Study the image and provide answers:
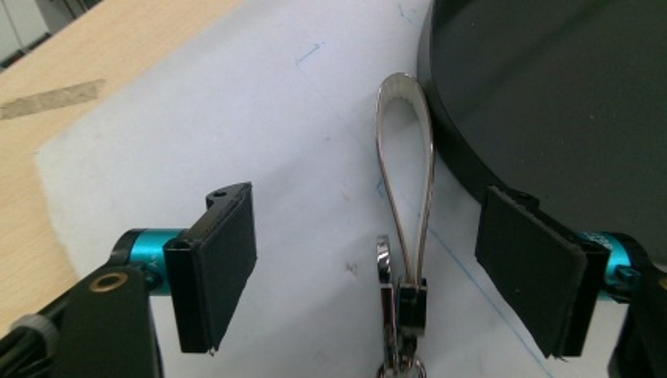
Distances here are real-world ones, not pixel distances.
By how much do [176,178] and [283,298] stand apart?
0.07 m

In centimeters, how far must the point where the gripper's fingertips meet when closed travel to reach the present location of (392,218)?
2.3

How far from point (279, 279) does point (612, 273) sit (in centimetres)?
10.4

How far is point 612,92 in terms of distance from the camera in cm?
12.8

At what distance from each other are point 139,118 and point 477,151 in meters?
0.15

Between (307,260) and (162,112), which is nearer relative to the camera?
(307,260)

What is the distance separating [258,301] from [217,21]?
0.444 feet

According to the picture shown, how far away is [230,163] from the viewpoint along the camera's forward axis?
150mm

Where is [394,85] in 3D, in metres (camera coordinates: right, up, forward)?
(0.025, 0.042, 0.139)

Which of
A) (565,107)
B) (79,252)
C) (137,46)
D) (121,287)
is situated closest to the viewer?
(121,287)

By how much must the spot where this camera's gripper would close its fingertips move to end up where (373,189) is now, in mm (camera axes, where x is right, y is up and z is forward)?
(6, 7, 23)

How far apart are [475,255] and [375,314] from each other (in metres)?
0.04

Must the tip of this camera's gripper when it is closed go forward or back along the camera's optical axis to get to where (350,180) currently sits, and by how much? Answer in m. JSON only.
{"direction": "forward", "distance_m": 0.025}

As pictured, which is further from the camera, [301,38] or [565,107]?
[301,38]

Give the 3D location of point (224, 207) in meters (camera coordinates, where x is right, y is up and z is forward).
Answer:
(-0.028, -0.005, 0.088)

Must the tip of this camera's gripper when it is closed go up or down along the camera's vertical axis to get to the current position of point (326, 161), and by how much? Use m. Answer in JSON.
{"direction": "up", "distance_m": 0.019}

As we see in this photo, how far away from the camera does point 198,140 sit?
0.15 meters

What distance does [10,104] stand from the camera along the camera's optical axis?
20.4cm

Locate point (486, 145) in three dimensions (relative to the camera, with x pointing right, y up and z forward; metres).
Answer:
(0.059, 0.017, 0.131)

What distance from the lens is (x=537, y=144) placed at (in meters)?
0.13

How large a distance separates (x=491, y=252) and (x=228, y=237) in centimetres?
6.9

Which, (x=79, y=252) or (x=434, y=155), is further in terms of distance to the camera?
(x=79, y=252)

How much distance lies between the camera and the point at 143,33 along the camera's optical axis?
199 millimetres

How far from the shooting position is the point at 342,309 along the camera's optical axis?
12.8cm

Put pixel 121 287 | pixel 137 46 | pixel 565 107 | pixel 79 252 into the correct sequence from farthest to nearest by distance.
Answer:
pixel 137 46, pixel 79 252, pixel 565 107, pixel 121 287

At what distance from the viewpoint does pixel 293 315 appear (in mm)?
131

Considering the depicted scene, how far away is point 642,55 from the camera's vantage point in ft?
0.42
